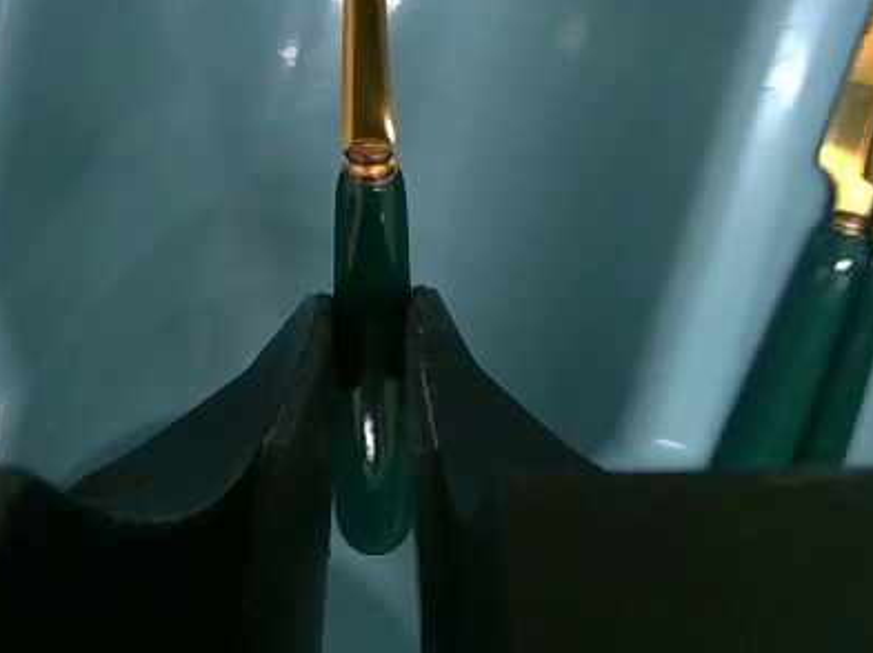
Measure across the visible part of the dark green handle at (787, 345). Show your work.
Actual size: about 1.5 cm
Opposite edges: (765, 336), (827, 361)
Size in the image = sqrt((827 - 765)^2 + (361 - 336)^2) = 67 px
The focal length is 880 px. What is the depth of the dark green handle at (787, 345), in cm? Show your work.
Depth = focal length * actual size / size in the image = 880 * 1.5 / 67 = 19.7 cm
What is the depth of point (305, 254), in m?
0.206
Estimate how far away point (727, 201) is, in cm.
19.8
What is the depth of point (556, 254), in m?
0.199
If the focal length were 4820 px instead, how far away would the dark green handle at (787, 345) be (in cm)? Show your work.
Depth = focal length * actual size / size in the image = 4820 * 1.5 / 67 = 107.9 cm
